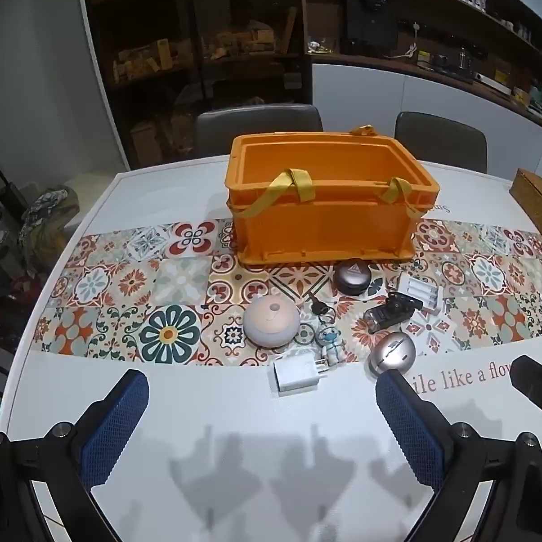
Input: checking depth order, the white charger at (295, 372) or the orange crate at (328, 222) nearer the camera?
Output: the white charger
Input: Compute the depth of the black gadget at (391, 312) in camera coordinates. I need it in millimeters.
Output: 335 mm
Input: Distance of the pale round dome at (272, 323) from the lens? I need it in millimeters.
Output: 331 mm
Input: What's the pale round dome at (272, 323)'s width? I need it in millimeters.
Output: 71 mm
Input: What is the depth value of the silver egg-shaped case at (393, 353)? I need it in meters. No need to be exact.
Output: 0.29 m
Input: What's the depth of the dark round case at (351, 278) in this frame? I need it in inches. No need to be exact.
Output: 15 in
